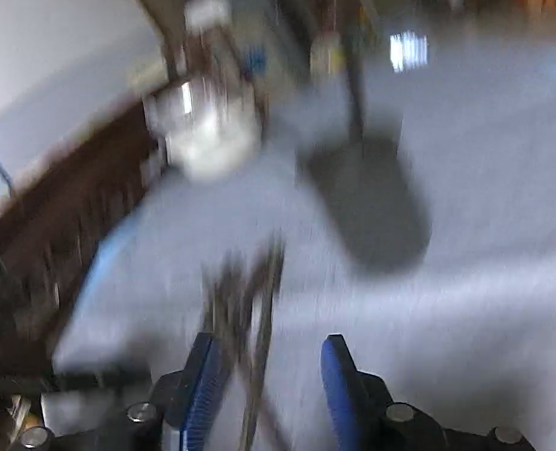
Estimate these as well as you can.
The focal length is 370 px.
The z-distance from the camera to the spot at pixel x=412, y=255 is 0.263 metres.
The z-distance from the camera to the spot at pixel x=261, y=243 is 0.414 metres.
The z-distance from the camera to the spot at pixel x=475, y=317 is 0.216 metres.
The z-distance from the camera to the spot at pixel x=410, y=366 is 0.215 metres.
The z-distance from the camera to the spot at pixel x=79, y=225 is 0.607 metres.
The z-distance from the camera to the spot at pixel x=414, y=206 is 0.246 metres.
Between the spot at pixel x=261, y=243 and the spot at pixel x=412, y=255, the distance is 0.193 metres.
